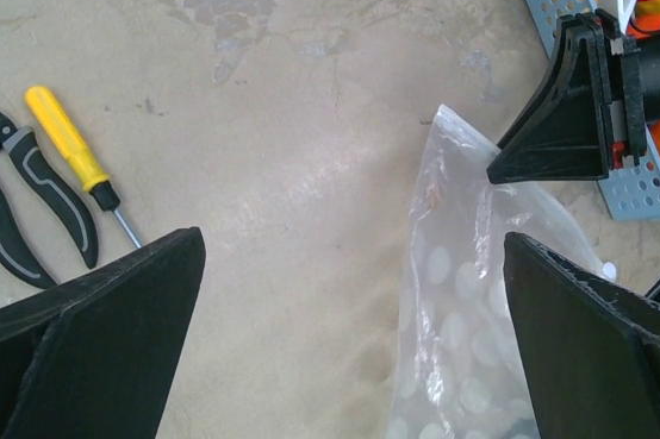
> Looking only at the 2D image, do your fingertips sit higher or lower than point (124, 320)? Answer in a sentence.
In the 2D image, the fingertips appear higher than point (124, 320).
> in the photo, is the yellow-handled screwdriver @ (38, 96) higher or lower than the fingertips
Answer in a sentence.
In the photo, the yellow-handled screwdriver @ (38, 96) appears higher than the fingertips.
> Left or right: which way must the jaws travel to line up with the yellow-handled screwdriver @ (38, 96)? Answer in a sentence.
The yellow-handled screwdriver @ (38, 96) lies to the gripper's left.
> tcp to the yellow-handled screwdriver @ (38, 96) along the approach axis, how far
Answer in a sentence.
Only counting the approach direction, the yellow-handled screwdriver @ (38, 96) is forward of the fingertip plane by 17.9 centimetres.
